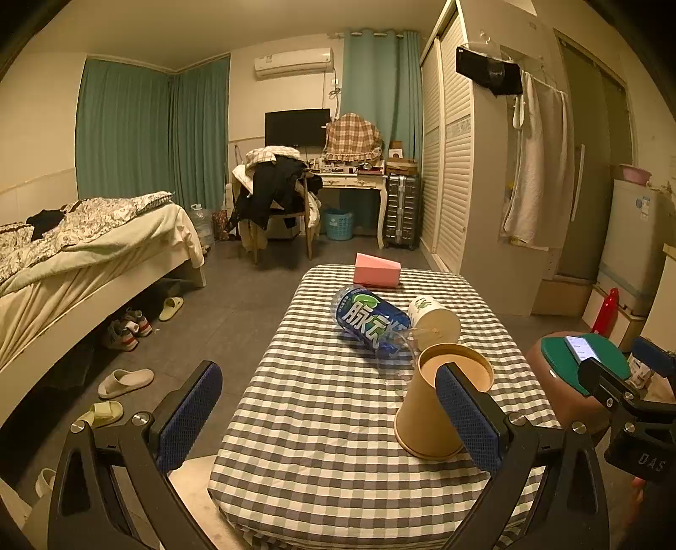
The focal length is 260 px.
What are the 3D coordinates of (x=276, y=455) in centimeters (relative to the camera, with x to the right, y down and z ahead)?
(-4.8, 15.5, 20.6)

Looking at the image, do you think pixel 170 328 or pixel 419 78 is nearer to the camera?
pixel 170 328

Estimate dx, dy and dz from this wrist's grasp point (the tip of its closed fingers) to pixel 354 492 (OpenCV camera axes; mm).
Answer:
(22, 136, 38)

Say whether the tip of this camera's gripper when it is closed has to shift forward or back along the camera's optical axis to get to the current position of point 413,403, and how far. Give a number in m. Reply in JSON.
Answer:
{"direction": "forward", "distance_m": 0.074}

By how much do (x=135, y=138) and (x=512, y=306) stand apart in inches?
154.57

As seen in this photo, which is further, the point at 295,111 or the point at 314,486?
the point at 295,111

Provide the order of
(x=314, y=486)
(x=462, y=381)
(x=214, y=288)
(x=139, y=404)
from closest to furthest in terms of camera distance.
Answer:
(x=462, y=381) < (x=314, y=486) < (x=139, y=404) < (x=214, y=288)

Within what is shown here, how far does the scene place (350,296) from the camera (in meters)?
0.366

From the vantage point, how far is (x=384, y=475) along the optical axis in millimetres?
183

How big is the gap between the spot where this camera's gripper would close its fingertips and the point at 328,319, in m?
0.295

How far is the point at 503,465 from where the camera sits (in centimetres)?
4.6

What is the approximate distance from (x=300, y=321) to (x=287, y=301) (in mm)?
1121

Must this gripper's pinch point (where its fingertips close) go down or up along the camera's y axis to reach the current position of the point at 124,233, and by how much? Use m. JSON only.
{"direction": "up", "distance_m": 0.292}

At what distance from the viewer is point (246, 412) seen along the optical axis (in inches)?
9.93

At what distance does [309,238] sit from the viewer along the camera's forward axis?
80.91 inches

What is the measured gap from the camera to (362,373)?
0.314m

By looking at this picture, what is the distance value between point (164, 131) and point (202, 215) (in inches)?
60.78

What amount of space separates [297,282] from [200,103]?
9.313 feet

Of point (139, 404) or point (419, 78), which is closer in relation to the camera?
point (139, 404)

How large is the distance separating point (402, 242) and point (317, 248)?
813mm

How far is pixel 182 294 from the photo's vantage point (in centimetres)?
156.6

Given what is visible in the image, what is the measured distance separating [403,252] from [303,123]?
5.612ft

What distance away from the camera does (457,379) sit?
0.093 metres

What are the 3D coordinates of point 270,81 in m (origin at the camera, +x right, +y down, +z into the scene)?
(-0.664, -2.369, 2.212)

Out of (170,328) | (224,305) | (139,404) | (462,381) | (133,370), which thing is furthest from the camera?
(224,305)

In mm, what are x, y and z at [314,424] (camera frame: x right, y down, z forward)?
(-14, 138, 241)

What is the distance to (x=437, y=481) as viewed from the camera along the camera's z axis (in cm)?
17.0
